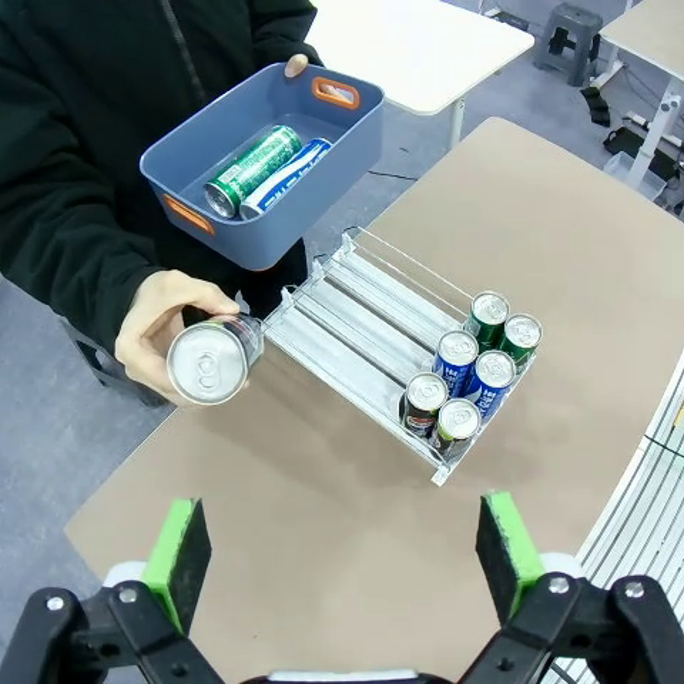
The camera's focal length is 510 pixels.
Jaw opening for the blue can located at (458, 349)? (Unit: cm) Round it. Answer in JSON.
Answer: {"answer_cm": 5}
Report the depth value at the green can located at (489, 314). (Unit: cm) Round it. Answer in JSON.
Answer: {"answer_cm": 65}
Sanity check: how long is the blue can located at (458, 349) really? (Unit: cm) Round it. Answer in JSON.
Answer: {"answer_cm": 7}
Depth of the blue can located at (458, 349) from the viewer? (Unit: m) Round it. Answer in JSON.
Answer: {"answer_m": 0.63}
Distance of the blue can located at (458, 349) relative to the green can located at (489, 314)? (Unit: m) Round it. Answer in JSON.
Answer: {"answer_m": 0.07}
